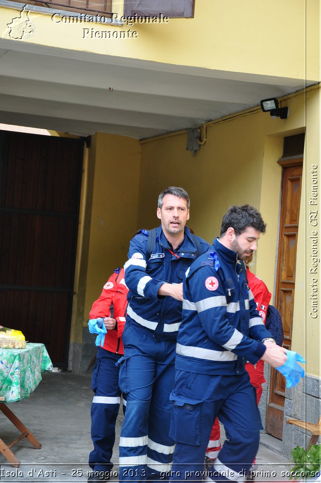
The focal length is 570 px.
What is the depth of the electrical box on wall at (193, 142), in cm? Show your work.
Endpoints: (194, 128), (192, 156)
Physical size ≈ 39.2 cm
Size in the image = √((194 - 192)² + (156 - 128)²) = 28 px
Depth = focal length × physical size / size in the image = 570 × 39.2 / 28 = 798.0 cm
